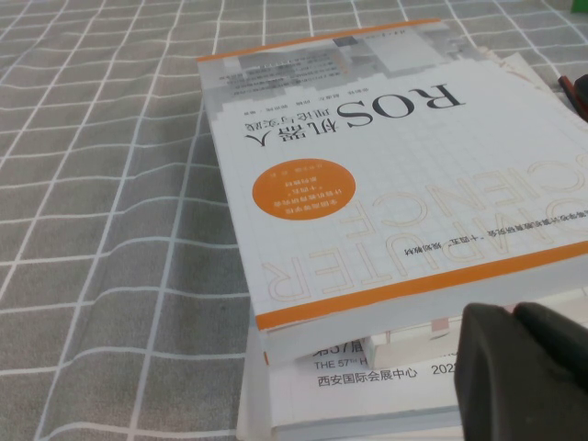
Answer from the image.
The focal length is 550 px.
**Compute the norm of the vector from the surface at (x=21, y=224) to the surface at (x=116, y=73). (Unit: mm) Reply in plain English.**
The distance is about 207 mm.

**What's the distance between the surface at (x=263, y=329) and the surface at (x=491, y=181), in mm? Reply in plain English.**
I get 129 mm.

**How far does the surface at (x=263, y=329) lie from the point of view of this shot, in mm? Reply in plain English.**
Estimated at 209 mm.

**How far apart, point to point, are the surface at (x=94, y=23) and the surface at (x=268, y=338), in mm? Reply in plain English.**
Around 517 mm, point to point.

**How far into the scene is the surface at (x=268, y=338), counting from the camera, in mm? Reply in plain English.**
About 213 mm.

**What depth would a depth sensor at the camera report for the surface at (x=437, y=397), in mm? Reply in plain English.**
Looks like 228 mm.

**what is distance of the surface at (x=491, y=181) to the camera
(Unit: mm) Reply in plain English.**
Somewhere near 258 mm.

